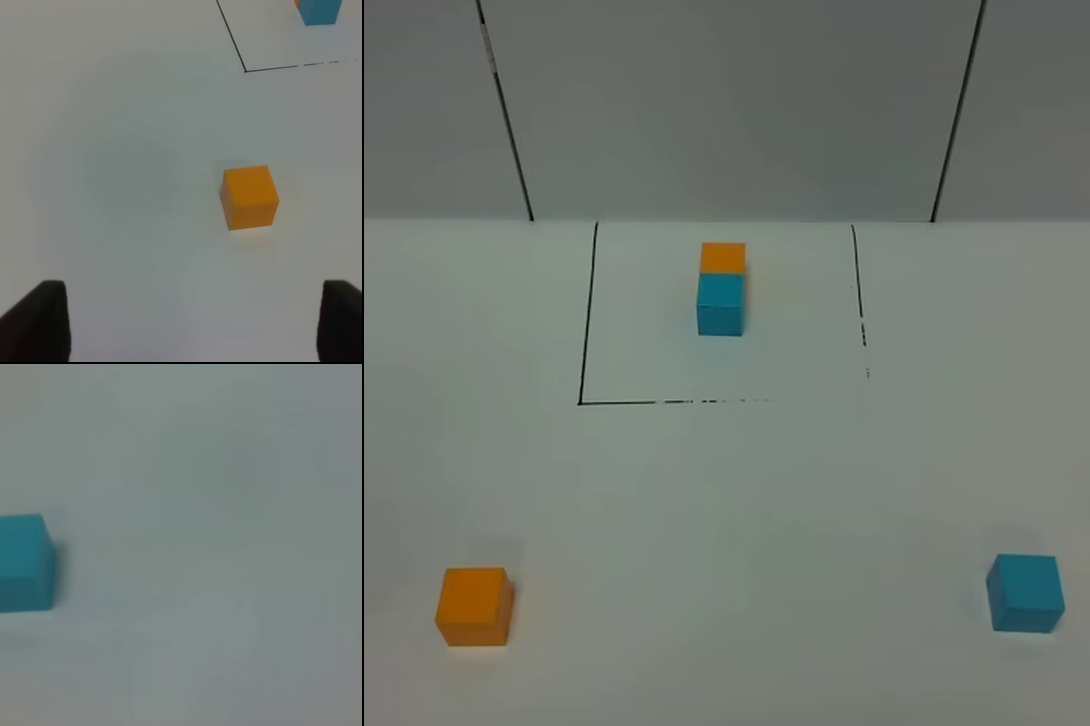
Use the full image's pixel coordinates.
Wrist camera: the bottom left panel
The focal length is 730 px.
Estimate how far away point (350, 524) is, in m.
0.439
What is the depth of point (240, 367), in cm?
53.8
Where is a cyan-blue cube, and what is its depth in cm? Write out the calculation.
Location: (9, 562)
Opposite edges: (7, 515), (11, 612)
Size in pixels = √((11 - 7)² + (612 - 515)²) = 97 px
Actual size ≈ 5.5 cm
Distance from the camera = focal length · actual size / size in pixels = 730 · 5.5 / 97 = 41.4 cm
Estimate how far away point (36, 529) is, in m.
0.406
